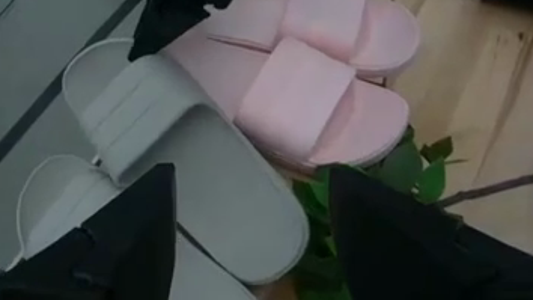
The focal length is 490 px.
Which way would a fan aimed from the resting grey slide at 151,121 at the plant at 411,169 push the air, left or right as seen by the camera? right
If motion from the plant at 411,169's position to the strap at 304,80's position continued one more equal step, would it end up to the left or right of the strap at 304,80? left
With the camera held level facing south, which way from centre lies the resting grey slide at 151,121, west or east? east
